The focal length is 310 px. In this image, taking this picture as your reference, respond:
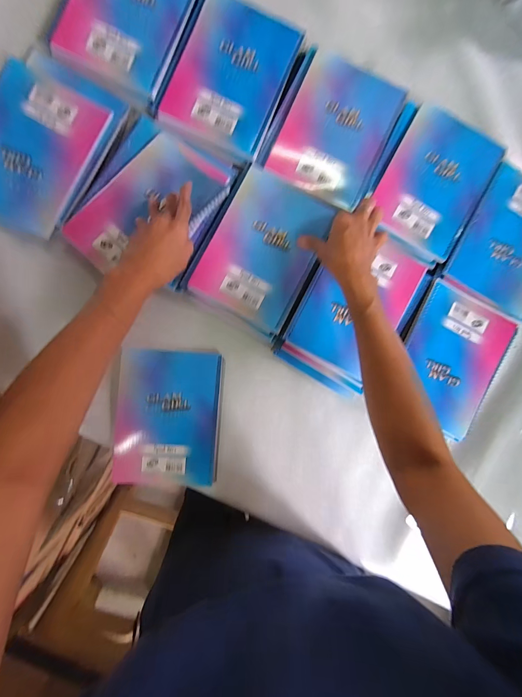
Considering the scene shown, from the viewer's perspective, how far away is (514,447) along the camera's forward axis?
1.659ft

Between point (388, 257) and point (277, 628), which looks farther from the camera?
point (388, 257)

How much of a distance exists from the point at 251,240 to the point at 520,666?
18.04 inches

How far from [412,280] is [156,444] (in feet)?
1.508

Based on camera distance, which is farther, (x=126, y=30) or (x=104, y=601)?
(x=104, y=601)

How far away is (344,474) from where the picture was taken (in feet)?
1.609

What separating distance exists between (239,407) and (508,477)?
0.456 meters

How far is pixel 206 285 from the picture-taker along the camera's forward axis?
0.442m

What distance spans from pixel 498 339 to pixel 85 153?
2.219 feet

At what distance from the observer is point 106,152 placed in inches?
17.31

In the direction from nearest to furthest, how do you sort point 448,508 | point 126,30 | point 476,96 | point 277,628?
point 277,628
point 448,508
point 126,30
point 476,96

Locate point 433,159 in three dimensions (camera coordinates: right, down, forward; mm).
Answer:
(263, -289, 468)

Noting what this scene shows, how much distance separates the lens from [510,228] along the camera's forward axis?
0.477 m

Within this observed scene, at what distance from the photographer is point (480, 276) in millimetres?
475

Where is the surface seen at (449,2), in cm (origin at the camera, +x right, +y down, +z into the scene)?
(30.8, -56.6, 50.1)

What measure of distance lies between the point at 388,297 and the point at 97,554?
3.394 feet

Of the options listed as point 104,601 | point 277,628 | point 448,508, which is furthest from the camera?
point 104,601

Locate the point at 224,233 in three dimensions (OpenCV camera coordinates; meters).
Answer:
(-0.053, -0.165, 0.442)

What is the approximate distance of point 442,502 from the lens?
27.5 centimetres

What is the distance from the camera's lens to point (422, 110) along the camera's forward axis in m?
0.466

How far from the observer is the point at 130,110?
17.47 inches

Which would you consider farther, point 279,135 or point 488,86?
point 488,86

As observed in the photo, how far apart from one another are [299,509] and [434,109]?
25.57 inches
